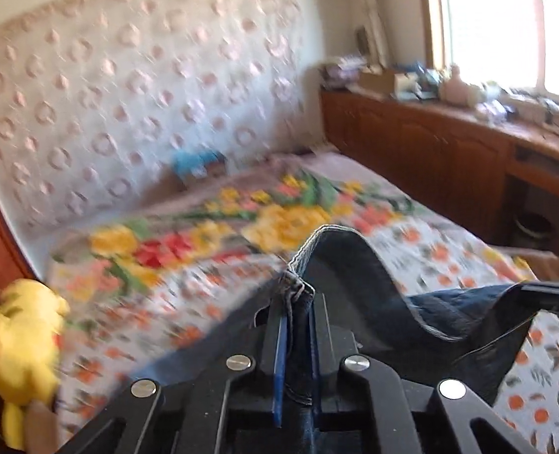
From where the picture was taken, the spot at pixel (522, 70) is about 1.11 m away.
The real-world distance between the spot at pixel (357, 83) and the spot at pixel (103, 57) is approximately 1.59 m.
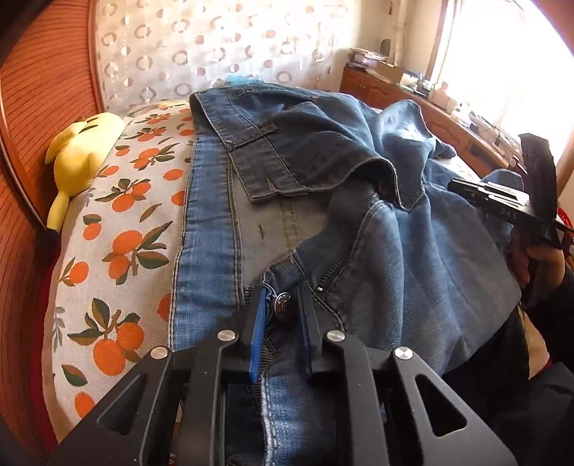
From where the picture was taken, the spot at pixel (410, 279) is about 0.13 m away.
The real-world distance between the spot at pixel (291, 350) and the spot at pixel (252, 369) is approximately 0.04 m.
